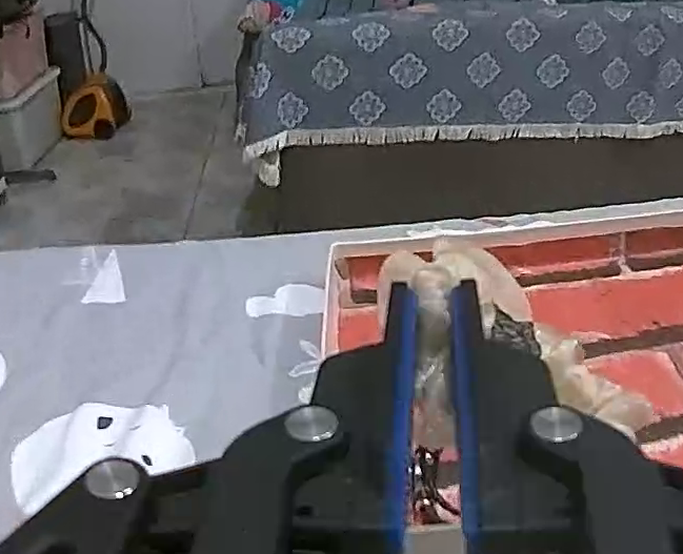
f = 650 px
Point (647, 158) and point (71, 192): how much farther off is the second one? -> Point (71, 192) sits 85 cm further back.
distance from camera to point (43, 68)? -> About 278 cm.
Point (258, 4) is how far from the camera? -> Its depth is about 232 cm.
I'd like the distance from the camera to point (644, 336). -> That's 38 cm.
